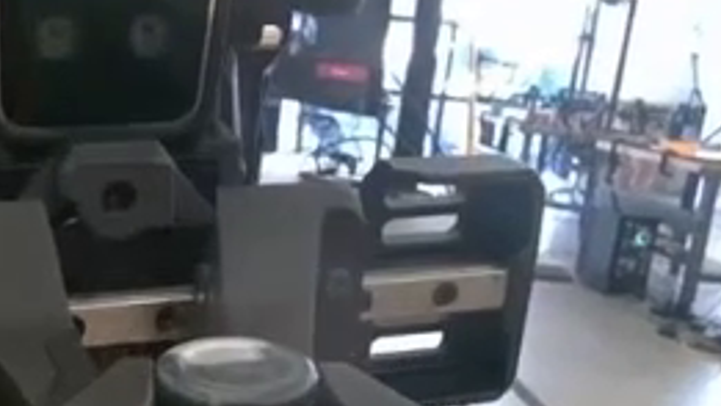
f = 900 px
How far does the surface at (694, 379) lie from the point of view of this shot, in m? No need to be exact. In camera coordinates, the surface at (694, 379) has a depth of 4.10 m.
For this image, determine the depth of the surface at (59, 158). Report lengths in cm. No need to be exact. Relative to the camera, the surface at (59, 158) sits at a depth of 18 cm.
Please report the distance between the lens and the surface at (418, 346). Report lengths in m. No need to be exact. Seen from the camera, the surface at (418, 346) lies at a depth of 0.21 m.
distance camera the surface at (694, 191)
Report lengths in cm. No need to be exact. From where the picture was taken, the surface at (694, 191) is about 494 cm away.
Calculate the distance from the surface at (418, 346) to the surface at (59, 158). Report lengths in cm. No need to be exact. The distance separating the surface at (418, 346) and the surface at (59, 158) is roughly 9 cm.
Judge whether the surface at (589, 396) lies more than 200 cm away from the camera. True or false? true
